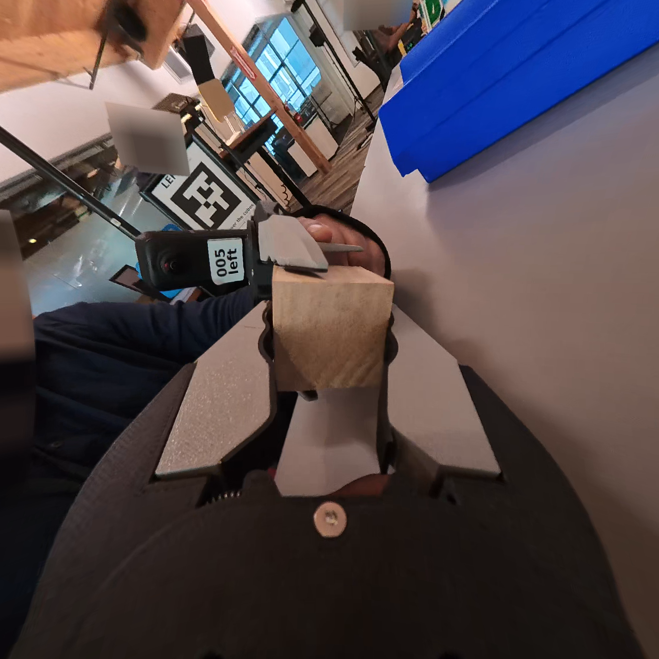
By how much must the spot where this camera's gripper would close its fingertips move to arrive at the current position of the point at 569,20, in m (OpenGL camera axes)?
(0.187, 0.225, -0.062)

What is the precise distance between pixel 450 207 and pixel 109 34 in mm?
6163

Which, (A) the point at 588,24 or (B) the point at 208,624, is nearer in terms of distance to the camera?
(B) the point at 208,624

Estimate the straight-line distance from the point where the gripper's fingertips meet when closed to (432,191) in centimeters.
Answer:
25.7

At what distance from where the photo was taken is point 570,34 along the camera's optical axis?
22.1 cm

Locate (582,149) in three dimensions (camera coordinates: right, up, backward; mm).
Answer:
(187, 133, -205)

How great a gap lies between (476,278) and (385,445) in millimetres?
170

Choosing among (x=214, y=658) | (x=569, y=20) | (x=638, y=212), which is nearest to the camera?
(x=214, y=658)

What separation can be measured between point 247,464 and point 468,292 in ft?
0.611

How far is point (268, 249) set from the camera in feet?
0.505

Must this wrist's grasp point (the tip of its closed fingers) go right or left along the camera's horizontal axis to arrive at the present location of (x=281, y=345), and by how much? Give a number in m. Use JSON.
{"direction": "left", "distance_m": 0.019}

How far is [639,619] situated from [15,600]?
0.399 meters

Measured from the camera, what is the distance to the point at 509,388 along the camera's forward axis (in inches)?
5.57

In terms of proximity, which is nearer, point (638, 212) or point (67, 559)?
point (67, 559)

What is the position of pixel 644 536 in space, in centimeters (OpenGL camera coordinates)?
(10.1, -6.6, -8.9)

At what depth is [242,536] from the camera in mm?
47

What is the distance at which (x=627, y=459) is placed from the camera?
10.1cm

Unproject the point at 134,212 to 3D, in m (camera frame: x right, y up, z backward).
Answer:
(-2.919, 1.751, -4.129)

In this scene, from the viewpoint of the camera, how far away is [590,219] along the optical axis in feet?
0.550

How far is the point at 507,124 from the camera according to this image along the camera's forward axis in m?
0.277

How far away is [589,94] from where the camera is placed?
23.8cm

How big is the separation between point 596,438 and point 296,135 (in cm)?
554.6

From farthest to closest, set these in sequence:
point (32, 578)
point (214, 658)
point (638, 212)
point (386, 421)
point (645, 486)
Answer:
point (32, 578)
point (638, 212)
point (645, 486)
point (386, 421)
point (214, 658)

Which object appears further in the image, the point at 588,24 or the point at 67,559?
the point at 588,24

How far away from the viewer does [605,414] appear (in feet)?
0.367

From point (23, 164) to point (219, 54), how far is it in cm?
354.7

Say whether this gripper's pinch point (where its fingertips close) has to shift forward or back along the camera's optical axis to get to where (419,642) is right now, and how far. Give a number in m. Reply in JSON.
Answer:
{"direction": "back", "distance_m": 0.115}
